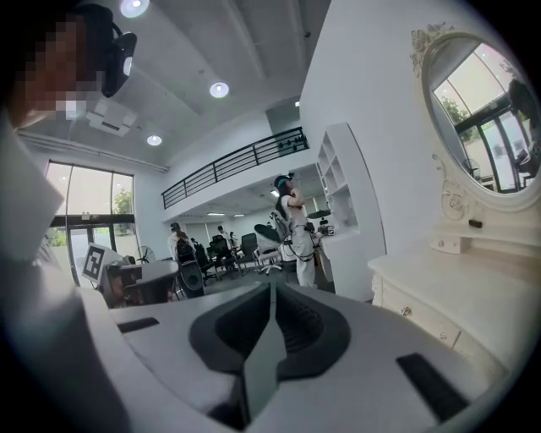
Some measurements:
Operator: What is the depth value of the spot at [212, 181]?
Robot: approximately 398.3 cm
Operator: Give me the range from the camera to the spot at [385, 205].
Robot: approximately 89.1 cm
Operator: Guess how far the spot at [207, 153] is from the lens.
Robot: approximately 405.8 cm
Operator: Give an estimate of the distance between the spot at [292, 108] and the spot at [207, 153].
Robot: approximately 368.7 cm
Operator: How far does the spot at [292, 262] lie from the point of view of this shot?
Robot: approximately 256.9 cm
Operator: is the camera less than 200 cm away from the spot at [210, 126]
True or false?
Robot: false
